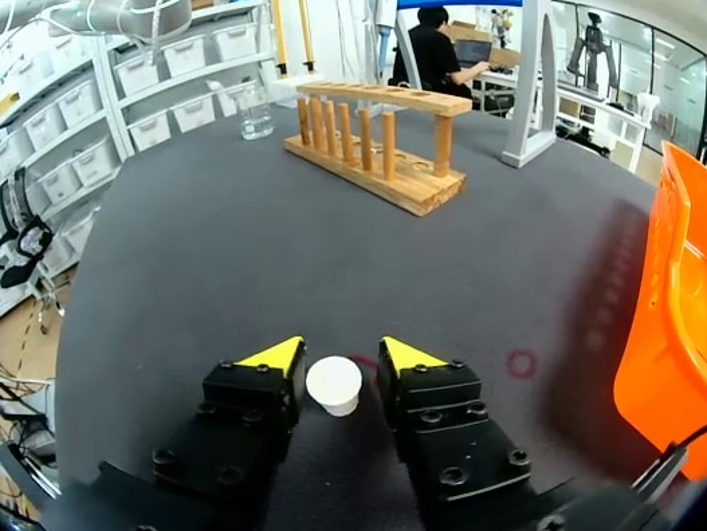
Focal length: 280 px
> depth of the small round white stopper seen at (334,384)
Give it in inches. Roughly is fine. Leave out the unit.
4
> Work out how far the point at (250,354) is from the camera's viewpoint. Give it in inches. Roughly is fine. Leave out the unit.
6
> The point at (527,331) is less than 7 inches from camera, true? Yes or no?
Yes.
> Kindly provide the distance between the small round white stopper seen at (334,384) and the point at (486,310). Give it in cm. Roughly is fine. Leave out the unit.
10
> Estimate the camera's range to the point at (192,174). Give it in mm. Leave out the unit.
344
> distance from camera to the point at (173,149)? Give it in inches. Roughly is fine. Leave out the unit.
19
